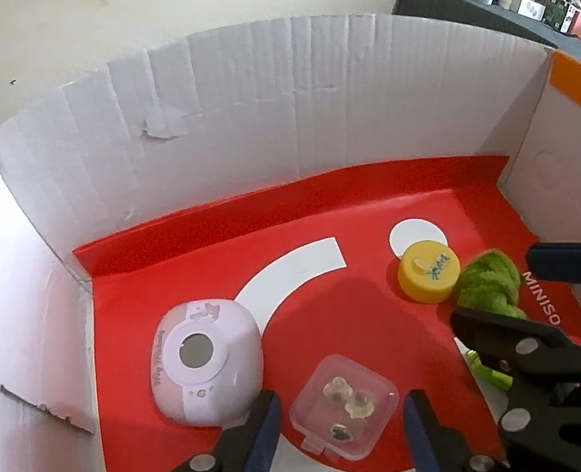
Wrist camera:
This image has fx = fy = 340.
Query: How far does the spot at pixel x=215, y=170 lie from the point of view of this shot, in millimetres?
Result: 156 millimetres
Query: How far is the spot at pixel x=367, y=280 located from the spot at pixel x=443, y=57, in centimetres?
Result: 11.7 centimetres
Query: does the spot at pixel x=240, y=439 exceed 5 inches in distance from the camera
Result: no
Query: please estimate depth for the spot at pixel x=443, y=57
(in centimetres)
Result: 13.6 centimetres
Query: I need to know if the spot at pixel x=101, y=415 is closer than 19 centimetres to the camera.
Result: yes
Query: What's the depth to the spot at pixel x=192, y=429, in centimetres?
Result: 12.3 centimetres
